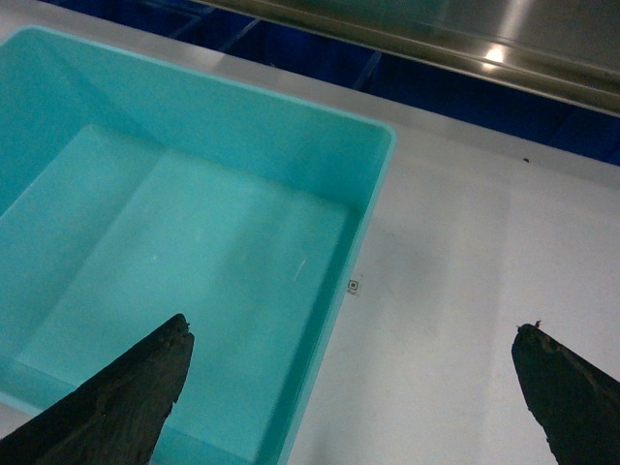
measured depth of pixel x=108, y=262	13 inches.
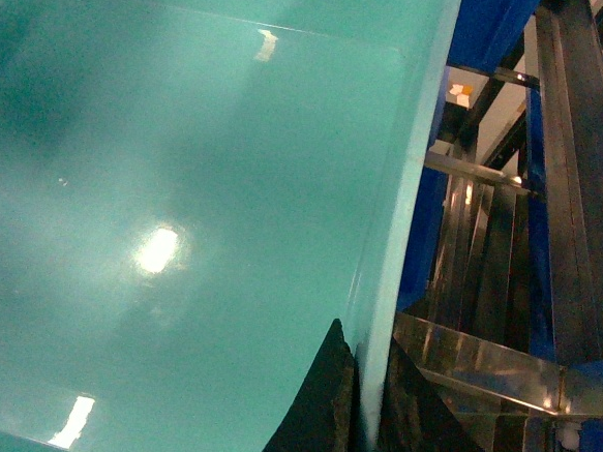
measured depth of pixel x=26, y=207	8 inches.
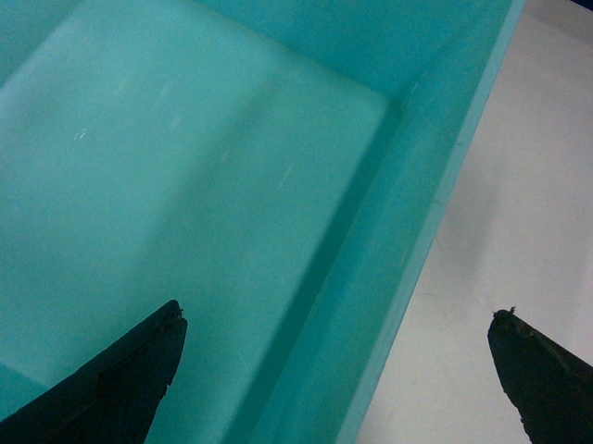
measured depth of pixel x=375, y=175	8 inches.
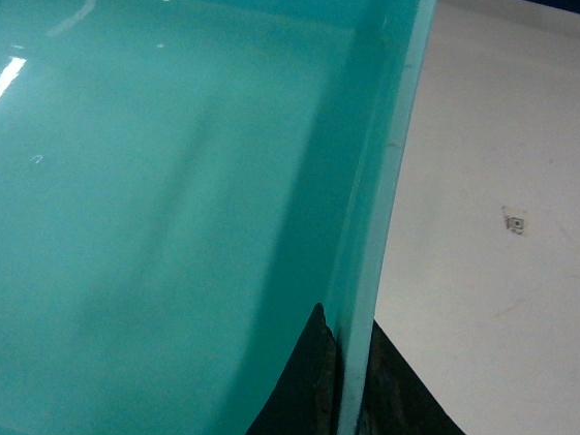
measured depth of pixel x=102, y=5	9 inches.
